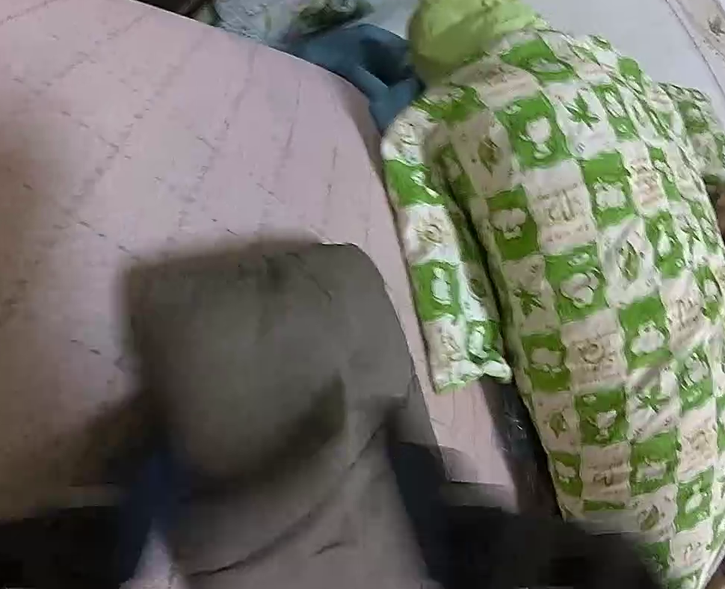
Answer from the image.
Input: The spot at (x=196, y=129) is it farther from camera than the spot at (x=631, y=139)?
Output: No.
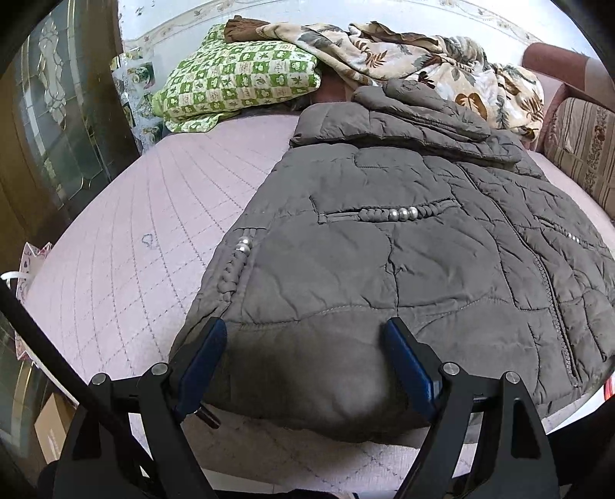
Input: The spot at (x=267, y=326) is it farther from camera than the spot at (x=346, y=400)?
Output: Yes.
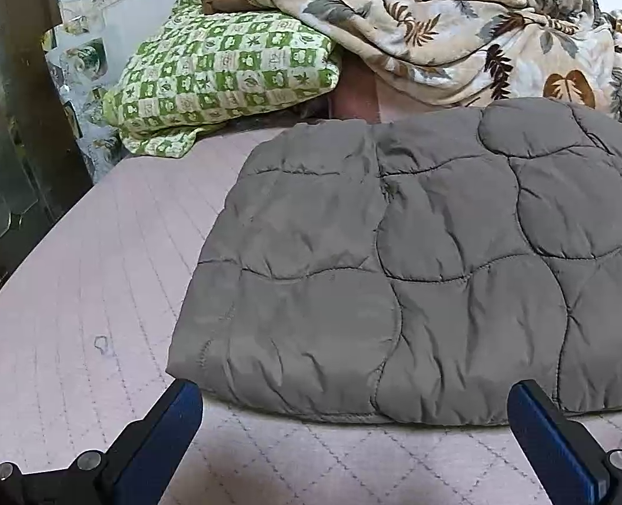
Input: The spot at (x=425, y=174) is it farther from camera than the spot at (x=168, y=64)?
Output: No.
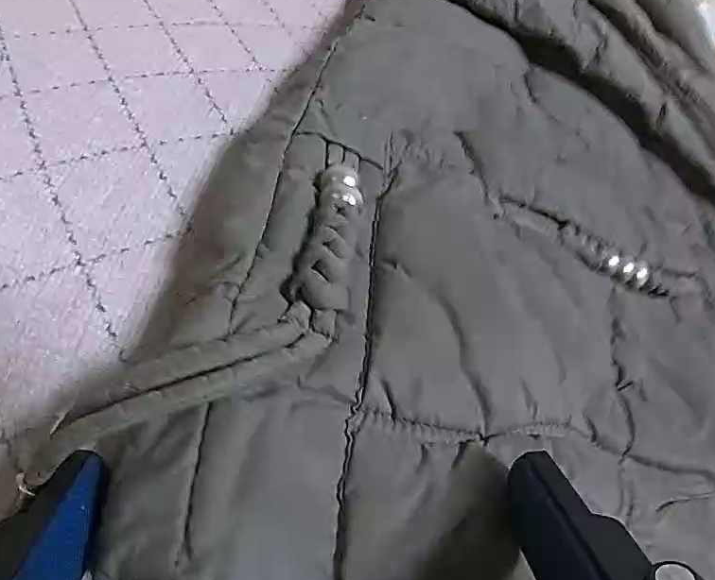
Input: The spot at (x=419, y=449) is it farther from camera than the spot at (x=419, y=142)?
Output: No.
